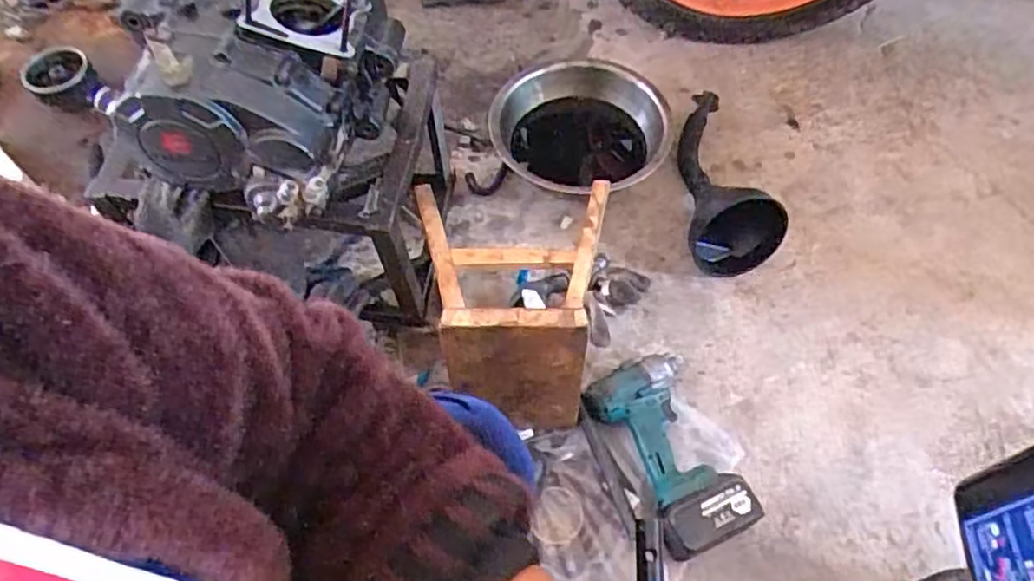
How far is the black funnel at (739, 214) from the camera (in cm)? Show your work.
Endpoints: (692, 97), (781, 244)
Real span ~ 27.4 cm
Apparent span = sqrt((781 - 692)**2 + (244 - 97)**2) = 172 px
Focal length ~ 680 px
Distance from the camera = focal length * real span / apparent span = 680 * 27.4 / 172 = 108.3 cm
